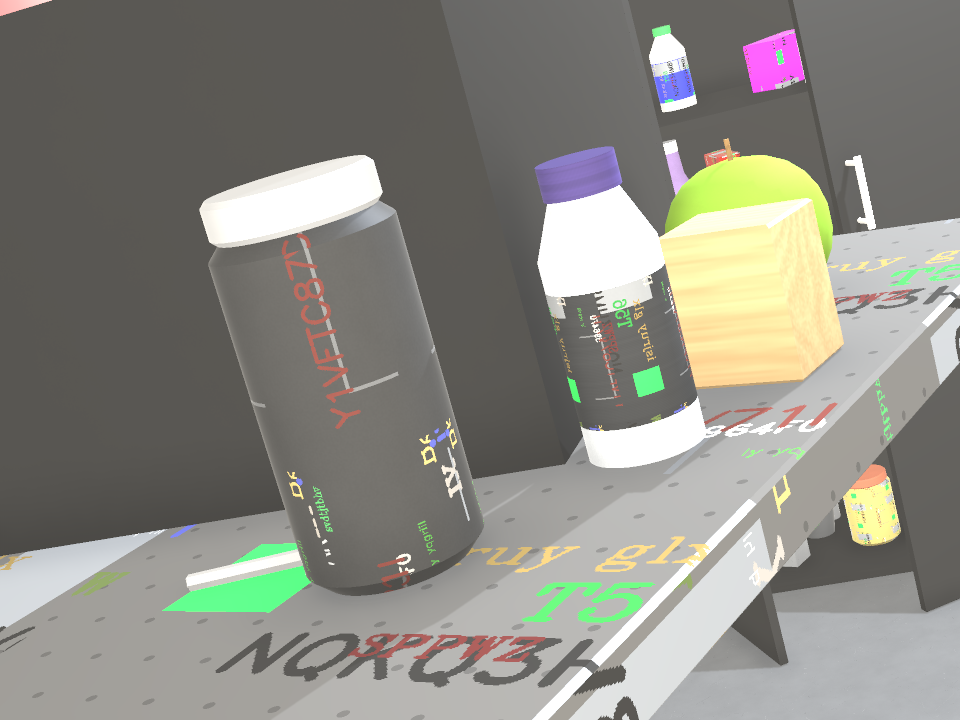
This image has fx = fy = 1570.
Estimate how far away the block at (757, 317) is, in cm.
65.3
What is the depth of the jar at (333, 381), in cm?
51.8
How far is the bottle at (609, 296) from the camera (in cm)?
57.6
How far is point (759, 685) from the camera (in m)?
2.329
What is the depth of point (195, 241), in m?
0.624
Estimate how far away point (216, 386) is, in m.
0.641
